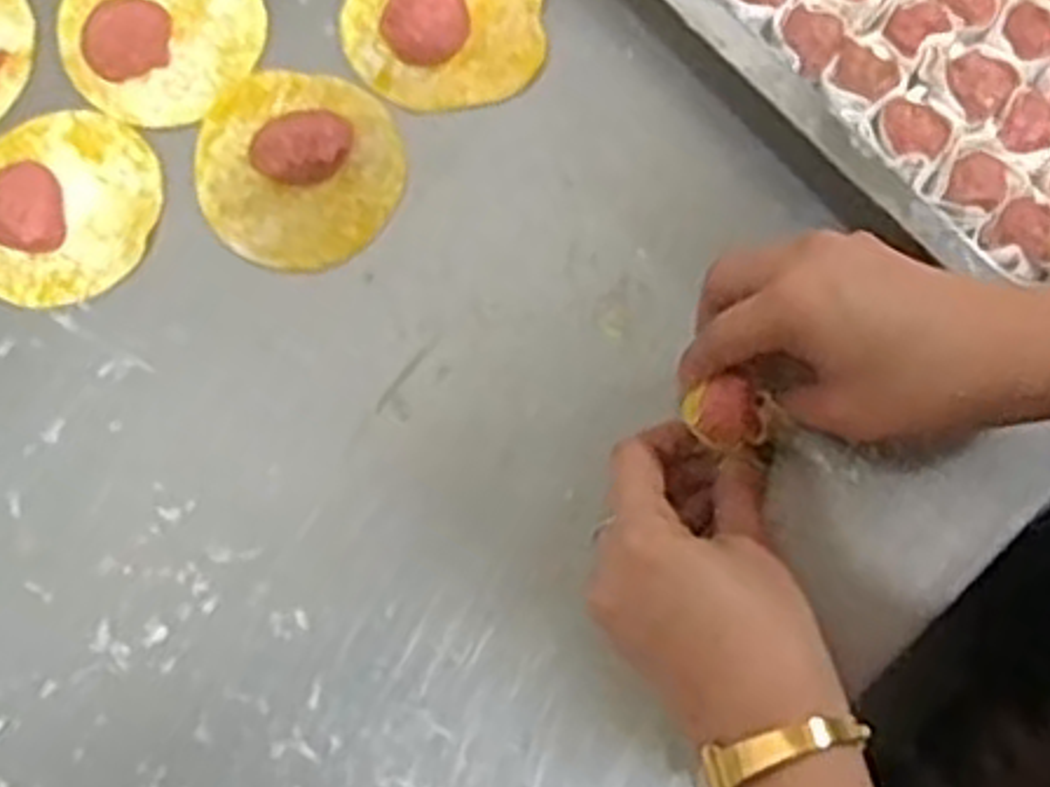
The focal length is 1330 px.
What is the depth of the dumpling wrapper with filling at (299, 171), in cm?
54.4
